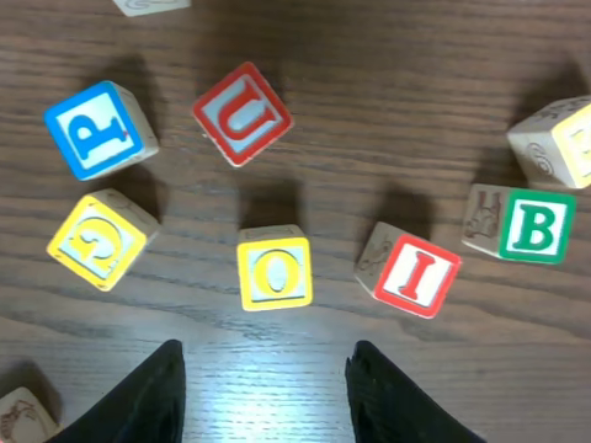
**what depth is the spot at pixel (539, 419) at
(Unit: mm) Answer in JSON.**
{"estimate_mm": 229}

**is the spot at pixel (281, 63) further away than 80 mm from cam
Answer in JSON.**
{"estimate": true}

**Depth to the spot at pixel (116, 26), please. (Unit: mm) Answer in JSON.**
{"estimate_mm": 169}

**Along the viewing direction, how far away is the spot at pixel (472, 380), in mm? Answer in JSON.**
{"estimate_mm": 220}

